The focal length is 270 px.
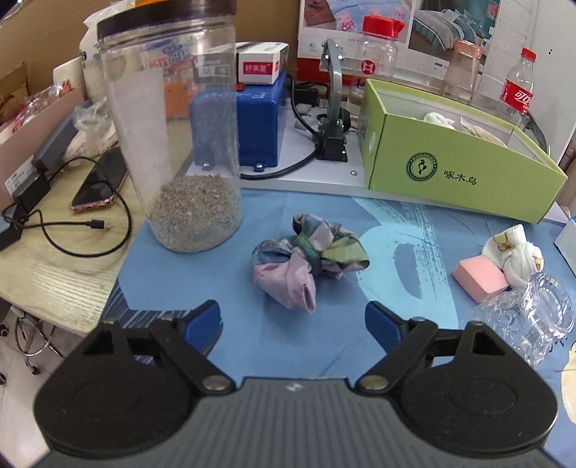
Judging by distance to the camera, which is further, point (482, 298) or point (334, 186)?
point (334, 186)

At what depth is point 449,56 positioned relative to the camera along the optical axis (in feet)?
1.26

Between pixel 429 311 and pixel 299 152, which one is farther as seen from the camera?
pixel 299 152

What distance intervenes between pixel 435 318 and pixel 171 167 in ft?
0.77

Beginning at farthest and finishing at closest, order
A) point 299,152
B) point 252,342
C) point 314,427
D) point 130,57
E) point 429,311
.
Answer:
point 299,152, point 429,311, point 252,342, point 130,57, point 314,427

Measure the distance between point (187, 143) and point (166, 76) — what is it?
0.162ft

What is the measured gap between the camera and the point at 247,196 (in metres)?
0.28

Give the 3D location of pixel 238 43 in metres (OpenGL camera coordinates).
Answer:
(-0.088, 0.296, -0.319)

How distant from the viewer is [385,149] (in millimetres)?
241

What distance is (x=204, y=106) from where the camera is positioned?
14.7 cm

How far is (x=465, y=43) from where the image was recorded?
277 mm

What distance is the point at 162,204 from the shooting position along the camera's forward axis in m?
0.19

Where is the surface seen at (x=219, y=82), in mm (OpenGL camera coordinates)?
(-50, 100, -145)

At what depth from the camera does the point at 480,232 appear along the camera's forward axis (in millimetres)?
267

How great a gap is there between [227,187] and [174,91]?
0.09 m

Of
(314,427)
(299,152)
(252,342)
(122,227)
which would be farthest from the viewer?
(299,152)

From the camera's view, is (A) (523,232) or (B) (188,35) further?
(A) (523,232)

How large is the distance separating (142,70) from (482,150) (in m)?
0.30

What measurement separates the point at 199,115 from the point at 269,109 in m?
0.12

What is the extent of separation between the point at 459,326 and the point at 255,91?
1.015ft

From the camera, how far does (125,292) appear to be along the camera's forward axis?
190 millimetres

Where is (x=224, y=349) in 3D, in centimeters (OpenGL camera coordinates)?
(-5.1, -7.7, -17.3)

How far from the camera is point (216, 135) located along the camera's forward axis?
170 millimetres
